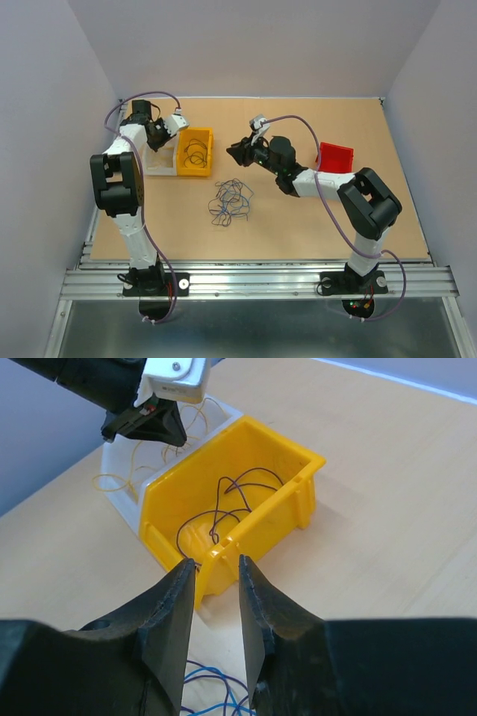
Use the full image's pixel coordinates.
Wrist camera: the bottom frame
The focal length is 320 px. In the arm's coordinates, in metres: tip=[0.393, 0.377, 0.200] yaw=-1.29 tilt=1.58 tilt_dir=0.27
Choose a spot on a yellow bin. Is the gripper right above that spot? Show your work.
Yellow bin: at (291, 456)
Where the gripper would land: (271, 670)
Error right in the picture ≈ 0.050 m
Error up in the picture ≈ 0.177 m
Picture right, in the arm's axes = (cos(yaw), sin(yaw)) = (cos(-1.29), sin(-1.29)) = (0.277, -0.961)
Picture up, in the arm's axes = (-sin(yaw), cos(yaw)) = (0.961, 0.277)
Move = error right × picture right + error up × picture up = 0.050 × (0.277, -0.961) + 0.177 × (0.961, 0.277) = (0.184, 0.001) m
New position = tip + move = (0.393, 0.377) + (0.184, 0.001) = (0.577, 0.378) m
Length of the move = √(0.184² + 0.001²) = 0.184 m
Lined up (within 0.02 m)? 0.184 ≥ 0.02, so no
